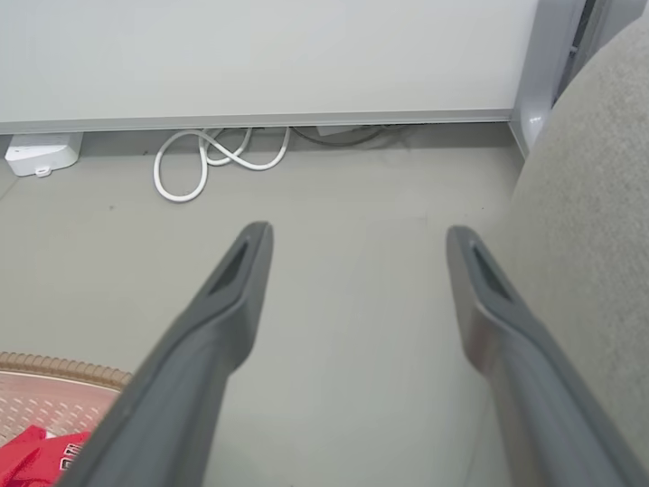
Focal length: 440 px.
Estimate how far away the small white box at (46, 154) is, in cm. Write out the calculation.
Real span ≈ 10.3 cm
Endpoints: (4, 156), (78, 153)
Span in pixels = √((78 − 4)² + (156 − 153)²) = 74 px
Distance = focal length × real span / span in pixels = 440 × 10.3 / 74 = 61.2 cm
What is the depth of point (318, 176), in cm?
62.9
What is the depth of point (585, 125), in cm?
23.3
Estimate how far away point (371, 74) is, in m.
0.556
